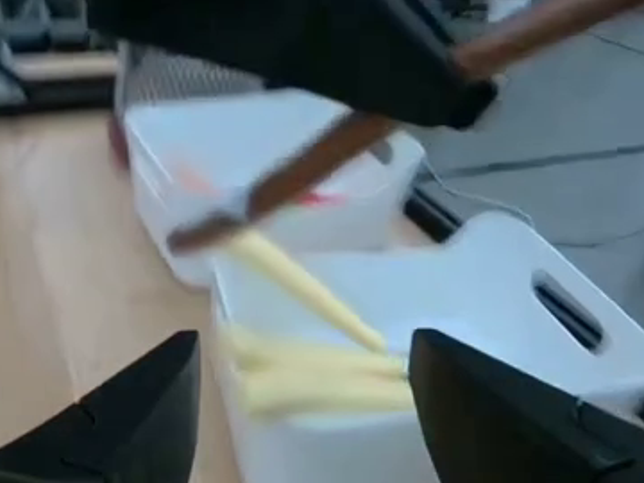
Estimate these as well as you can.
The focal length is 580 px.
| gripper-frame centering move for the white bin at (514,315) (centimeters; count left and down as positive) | -14.9, 9.9 |
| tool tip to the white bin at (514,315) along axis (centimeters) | 21.5 |
